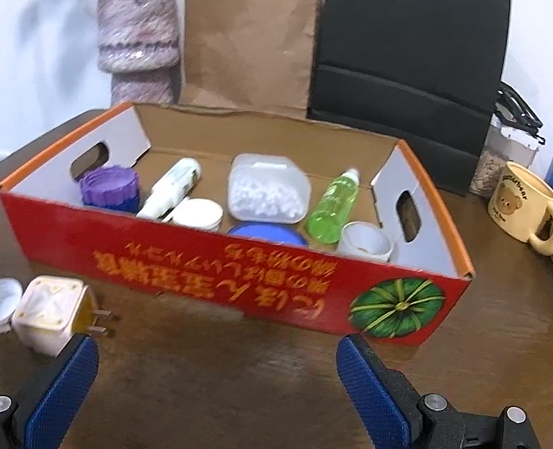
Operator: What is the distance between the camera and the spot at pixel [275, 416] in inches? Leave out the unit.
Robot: 6.1
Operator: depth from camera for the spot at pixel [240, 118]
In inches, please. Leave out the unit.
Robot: 14.0
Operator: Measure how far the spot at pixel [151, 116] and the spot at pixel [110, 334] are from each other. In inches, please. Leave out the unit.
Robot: 11.0
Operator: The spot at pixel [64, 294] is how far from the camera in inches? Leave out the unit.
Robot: 6.2
